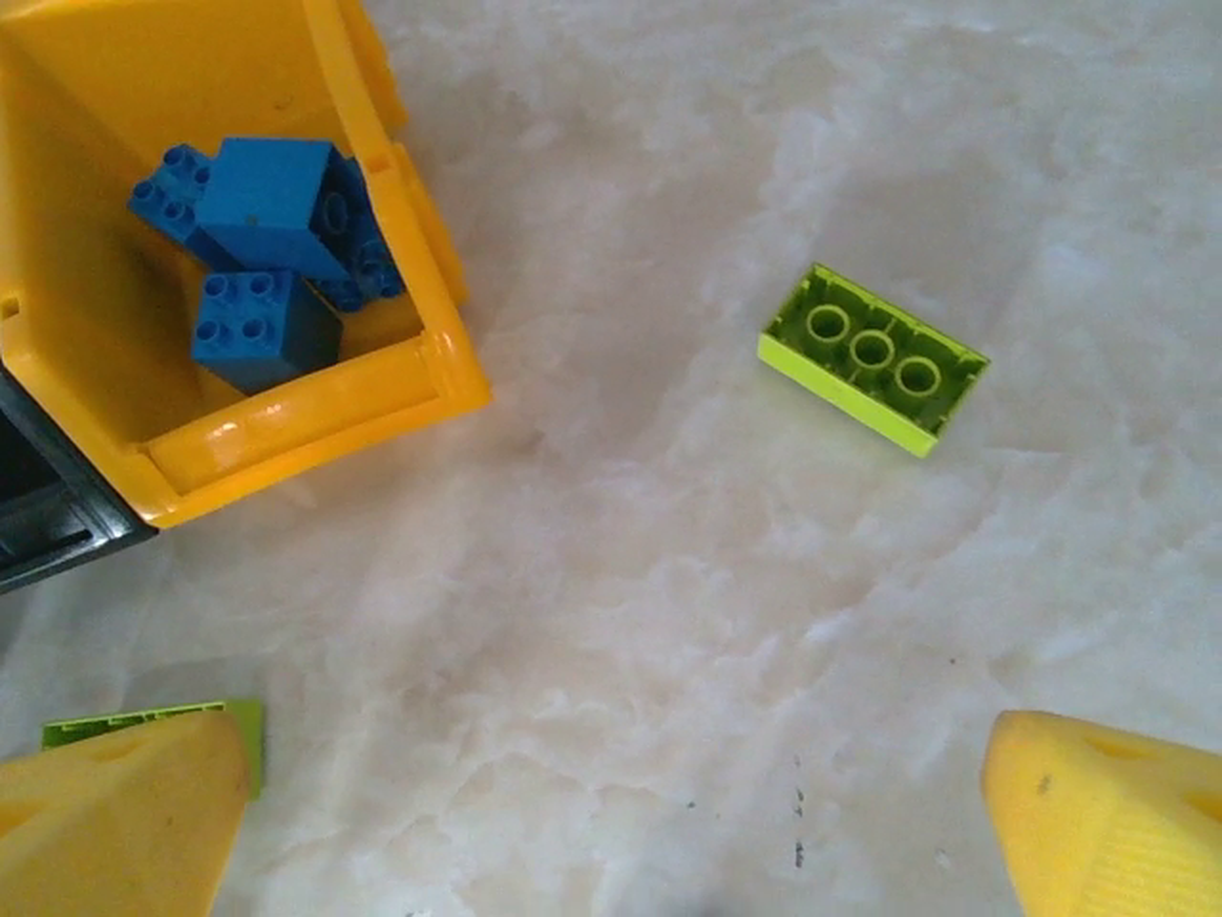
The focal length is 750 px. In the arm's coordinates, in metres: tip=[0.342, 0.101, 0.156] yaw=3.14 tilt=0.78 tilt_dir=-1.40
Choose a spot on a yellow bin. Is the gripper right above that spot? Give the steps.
Yellow bin: at (306, 411)
Spot straight below the gripper: (691, 725)
Error right in the image ≈ -0.113 m
Error up in the image ≈ 0.094 m
Image right, in the arm's axes = (cos(yaw), sin(yaw)) = (cos(3.14), sin(3.14)) = (-1.000, 0.002)
Image up, in the arm's axes = (-sin(yaw), cos(yaw)) = (-0.002, -1.000)
Move = error right × image right + error up × image up = -0.113 × (-1.000, 0.002) + 0.094 × (-0.002, -1.000) = (0.113, -0.094) m
Target = tip + move = (0.342, 0.101) + (0.113, -0.094) = (0.455, 0.007) m
Length of the move = √(0.113² + (-0.094)²) = 0.147 m
Lined up (within 0.02 m)? 0.147 ≥ 0.02, so no
